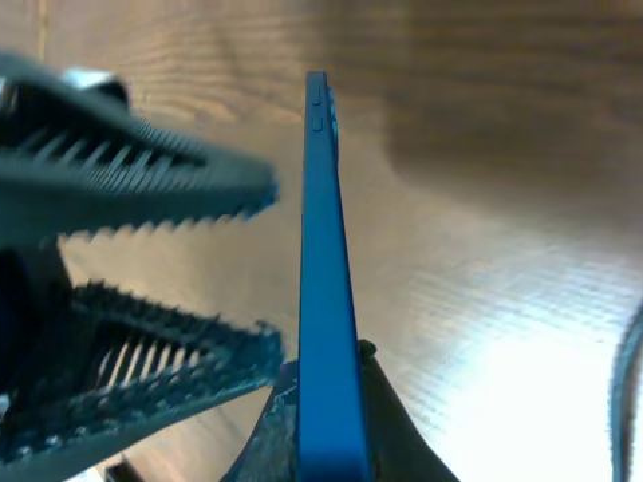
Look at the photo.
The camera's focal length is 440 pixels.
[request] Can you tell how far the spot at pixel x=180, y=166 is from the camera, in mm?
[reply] Close to 93 millimeters.
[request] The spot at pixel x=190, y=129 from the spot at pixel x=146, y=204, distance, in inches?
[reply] The distance is about 12.5 inches.
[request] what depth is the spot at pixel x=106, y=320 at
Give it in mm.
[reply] Somewhere near 147 millimeters.
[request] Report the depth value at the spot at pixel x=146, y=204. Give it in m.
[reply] I'd say 0.081 meters.
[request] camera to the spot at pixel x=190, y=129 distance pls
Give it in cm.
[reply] It's about 37.5 centimeters away.
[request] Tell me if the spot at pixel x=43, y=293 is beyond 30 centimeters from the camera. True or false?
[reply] false
